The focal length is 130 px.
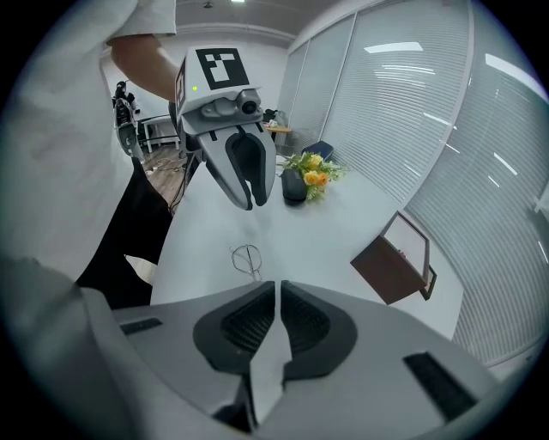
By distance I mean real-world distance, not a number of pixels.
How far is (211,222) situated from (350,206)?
43.7cm

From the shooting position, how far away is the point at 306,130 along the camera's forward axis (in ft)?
4.930

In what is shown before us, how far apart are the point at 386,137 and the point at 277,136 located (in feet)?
6.596

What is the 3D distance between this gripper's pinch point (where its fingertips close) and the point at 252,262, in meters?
0.123

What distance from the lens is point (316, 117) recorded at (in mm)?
1273

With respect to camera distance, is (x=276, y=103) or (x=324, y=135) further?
(x=276, y=103)

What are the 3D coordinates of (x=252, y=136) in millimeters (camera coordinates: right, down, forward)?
(-33, -106, 148)

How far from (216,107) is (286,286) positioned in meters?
0.188

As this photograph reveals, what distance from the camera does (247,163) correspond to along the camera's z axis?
185mm

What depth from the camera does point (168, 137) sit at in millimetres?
2455

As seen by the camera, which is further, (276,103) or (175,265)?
(276,103)

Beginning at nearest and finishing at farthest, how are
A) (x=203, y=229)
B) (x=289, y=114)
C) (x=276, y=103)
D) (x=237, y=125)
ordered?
(x=237, y=125) < (x=203, y=229) < (x=289, y=114) < (x=276, y=103)

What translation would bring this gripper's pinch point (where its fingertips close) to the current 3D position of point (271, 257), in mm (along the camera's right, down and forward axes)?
(-5, 18, 130)

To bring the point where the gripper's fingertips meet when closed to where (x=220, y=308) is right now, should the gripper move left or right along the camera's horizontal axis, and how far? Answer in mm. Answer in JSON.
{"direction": "left", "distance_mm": 23}

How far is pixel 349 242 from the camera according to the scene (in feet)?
0.985

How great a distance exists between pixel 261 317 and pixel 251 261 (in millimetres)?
150

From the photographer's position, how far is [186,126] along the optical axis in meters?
0.100

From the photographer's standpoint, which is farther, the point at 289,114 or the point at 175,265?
the point at 289,114

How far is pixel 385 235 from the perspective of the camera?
0.195 m

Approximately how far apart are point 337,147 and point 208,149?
1.248 m

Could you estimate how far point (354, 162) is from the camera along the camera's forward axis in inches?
34.95

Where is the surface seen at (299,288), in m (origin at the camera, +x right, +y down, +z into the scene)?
(0.017, 0.055, 0.095)

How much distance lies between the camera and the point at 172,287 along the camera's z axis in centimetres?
15.6

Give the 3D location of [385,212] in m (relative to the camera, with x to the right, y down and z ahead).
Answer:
(0.459, -0.028, 0.464)

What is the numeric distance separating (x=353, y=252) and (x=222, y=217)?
317 mm

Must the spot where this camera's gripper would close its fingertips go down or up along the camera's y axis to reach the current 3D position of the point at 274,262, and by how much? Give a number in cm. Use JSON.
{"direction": "down", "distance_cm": 2.6}

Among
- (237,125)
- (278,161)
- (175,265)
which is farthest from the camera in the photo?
(278,161)
